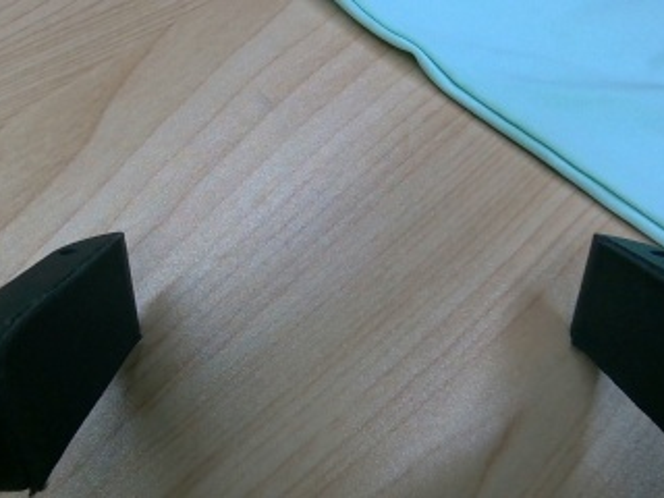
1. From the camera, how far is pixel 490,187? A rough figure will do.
11 centimeters.
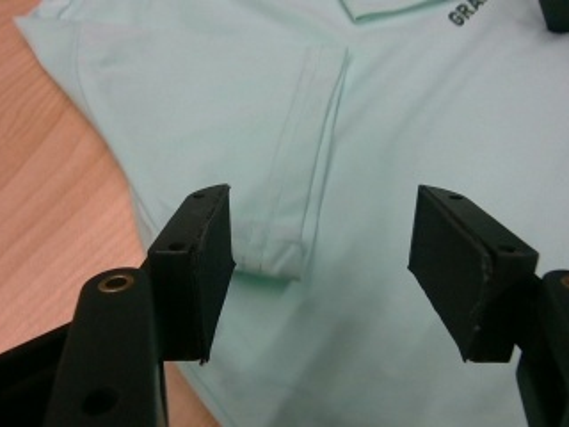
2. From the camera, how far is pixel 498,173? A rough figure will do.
16 centimeters.
